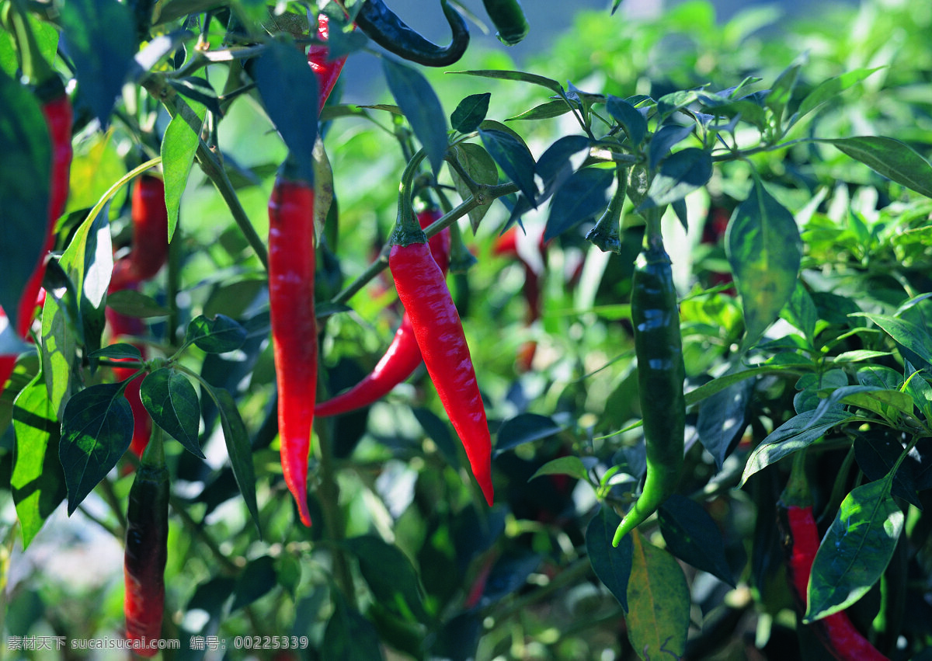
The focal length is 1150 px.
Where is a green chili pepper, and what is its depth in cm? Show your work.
Position in the image: (656, 381)
Edge pixels: (656, 236), (656, 510)
Apparent size = 510 − 236 = 274 px
Real size ≈ 9.3 cm
Distance from the camera = focal length × real size / apparent size = 1150 × 9.3 / 274 = 39.0 cm
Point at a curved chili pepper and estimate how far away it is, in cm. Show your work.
Position in the image: (293, 325)
Edge pixels: (288, 177), (304, 524)
Apparent size = √((304 − 288)² + (524 − 177)²) = 347 px
Real size ≈ 12.1 cm
Distance from the camera = focal length × real size / apparent size = 1150 × 12.1 / 347 = 40.1 cm
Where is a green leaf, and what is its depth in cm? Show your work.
Position in the image: (36, 460)
Edge pixels: (28, 545), (36, 377)
Apparent size = √((36 − 28)² + (545 − 377)²) = 168 px
Real size ≈ 6.5 cm
Distance from the camera = focal length × real size / apparent size = 1150 × 6.5 / 168 = 44.5 cm
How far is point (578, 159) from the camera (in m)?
0.381
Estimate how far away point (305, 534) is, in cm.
54.9
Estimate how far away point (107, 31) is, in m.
0.335
